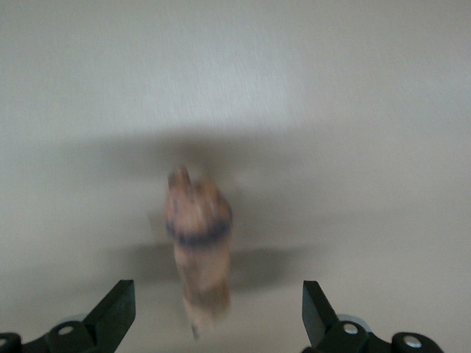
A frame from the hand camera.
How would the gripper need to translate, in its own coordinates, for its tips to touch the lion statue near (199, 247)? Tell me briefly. Roughly 1.0 centimeters to the left, 2.8 centimeters up and 1.2 centimeters back.
